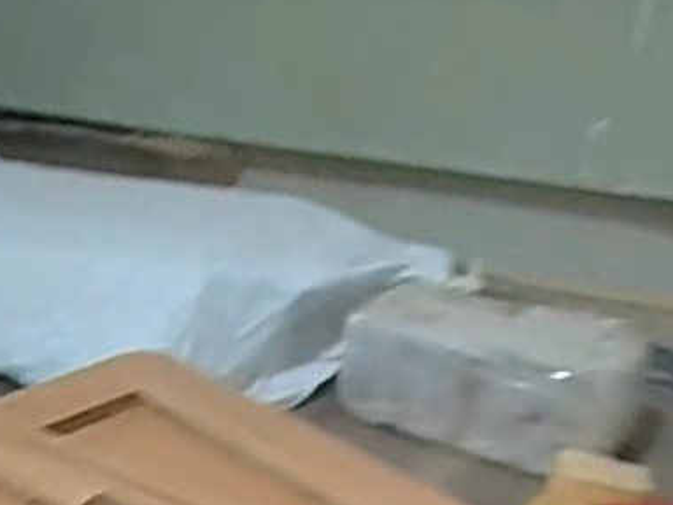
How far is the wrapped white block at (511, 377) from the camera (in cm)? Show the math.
Edge pixels: (341, 351), (638, 409)
True size: about 25.6 cm
Apparent size = sqrt((638 - 341)^2 + (409 - 351)^2) = 303 px
Focal length: about 1050 px
Distance = focal length * true size / apparent size = 1050 * 25.6 / 303 = 88.7 cm
